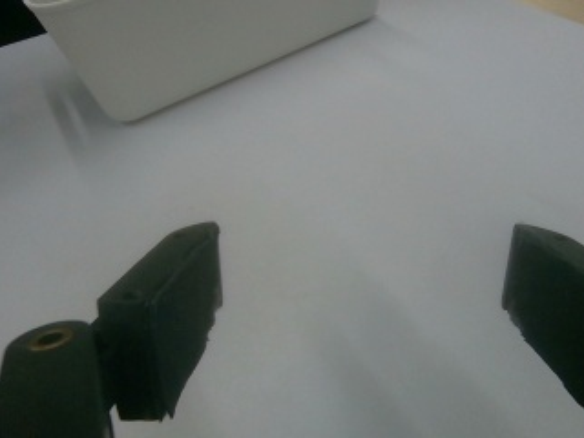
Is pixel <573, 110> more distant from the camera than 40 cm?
nope
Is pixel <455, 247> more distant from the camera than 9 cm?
yep
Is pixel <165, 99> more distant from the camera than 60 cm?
nope
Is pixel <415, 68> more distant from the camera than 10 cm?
yep
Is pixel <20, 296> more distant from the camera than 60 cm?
nope
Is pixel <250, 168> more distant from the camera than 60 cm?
nope
